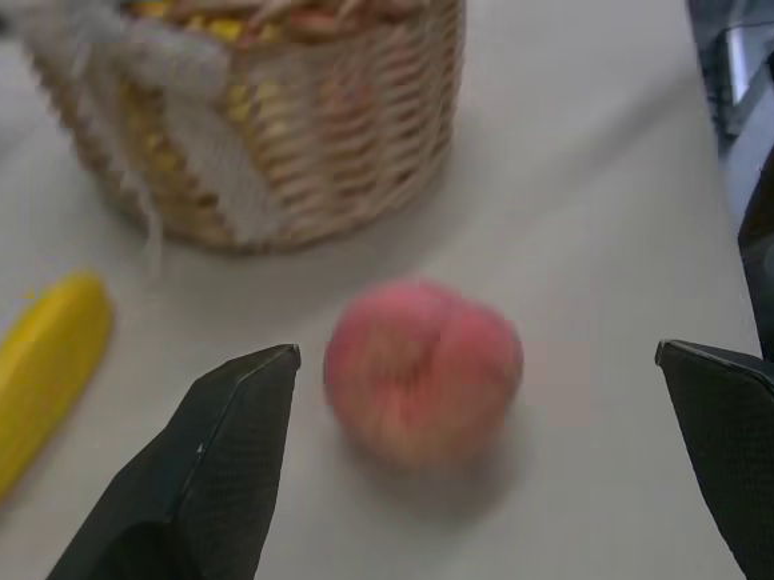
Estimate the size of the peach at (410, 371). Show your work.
Actual span: about 5.5 cm
Edge pixels: (333, 335), (503, 414)
Apparent span = sqrt((503 - 333)^2 + (414 - 335)^2) = 187 px
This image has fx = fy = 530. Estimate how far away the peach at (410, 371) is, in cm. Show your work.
Depth = focal length * actual span / apparent span = 530 * 5.5 / 187 = 15.6 cm
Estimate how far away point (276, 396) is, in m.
0.090
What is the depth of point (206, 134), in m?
0.185
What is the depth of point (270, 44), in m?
0.172
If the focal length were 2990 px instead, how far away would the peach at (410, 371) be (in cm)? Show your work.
Depth = focal length * actual span / apparent span = 2990 * 5.5 / 187 = 87.9 cm
